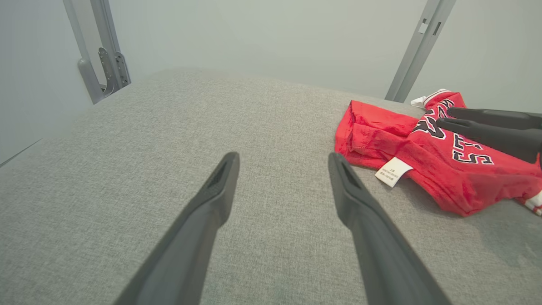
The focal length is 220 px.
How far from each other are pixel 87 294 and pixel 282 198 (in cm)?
15.7

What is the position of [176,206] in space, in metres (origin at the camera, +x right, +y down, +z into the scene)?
(-0.081, 0.047, 0.195)

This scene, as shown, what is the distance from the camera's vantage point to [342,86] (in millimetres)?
733

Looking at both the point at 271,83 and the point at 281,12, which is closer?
the point at 271,83

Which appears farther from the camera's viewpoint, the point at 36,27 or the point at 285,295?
the point at 36,27

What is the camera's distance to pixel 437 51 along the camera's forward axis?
62.2cm

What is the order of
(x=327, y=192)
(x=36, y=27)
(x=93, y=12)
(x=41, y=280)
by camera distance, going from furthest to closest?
(x=93, y=12)
(x=36, y=27)
(x=327, y=192)
(x=41, y=280)

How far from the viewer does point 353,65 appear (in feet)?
2.26

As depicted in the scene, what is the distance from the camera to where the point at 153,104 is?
314 millimetres

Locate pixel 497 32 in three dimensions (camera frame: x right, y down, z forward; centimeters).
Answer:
(62.6, -33.2, 55.9)

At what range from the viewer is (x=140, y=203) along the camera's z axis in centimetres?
19.4

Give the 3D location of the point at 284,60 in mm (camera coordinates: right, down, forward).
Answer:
(42, -294, 701)

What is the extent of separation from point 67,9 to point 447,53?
1.06m

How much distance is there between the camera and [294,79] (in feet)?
2.41

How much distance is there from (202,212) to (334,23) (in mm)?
699

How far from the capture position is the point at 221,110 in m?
0.31

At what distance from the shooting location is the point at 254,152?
0.25 metres

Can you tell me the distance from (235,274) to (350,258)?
9.0 centimetres

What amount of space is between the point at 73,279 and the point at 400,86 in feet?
2.77

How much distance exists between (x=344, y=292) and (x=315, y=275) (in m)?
0.02

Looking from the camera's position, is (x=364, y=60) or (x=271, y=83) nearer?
(x=271, y=83)

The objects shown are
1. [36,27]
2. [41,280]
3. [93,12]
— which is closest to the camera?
[41,280]

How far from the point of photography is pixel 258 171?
0.768ft
